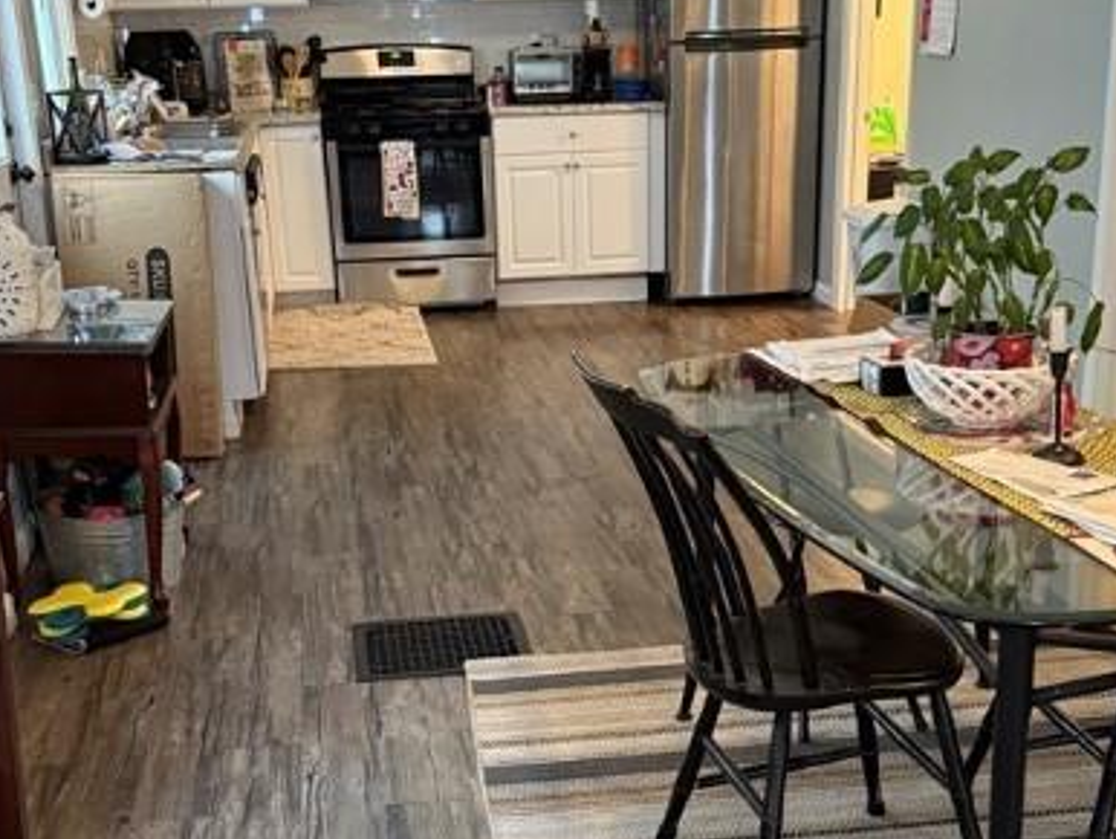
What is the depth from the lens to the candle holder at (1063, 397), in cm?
228.1
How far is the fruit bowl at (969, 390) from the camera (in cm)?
235.9
